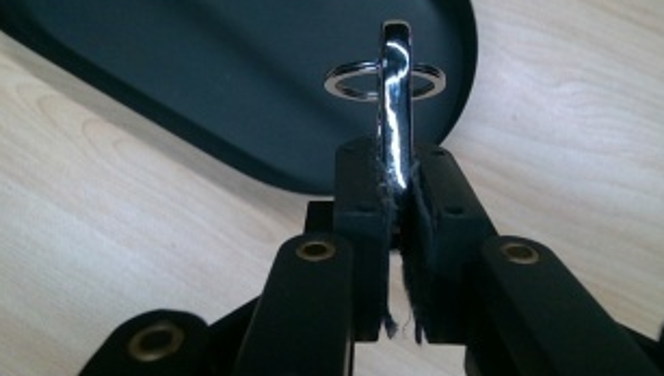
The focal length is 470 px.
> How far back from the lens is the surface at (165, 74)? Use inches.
10.4 in
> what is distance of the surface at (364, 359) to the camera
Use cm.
25.3 cm
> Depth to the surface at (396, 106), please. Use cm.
8.0 cm
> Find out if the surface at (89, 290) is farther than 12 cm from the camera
yes
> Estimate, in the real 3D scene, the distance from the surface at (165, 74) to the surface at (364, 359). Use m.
0.191 m
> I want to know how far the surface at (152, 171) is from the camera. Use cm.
26.3 cm
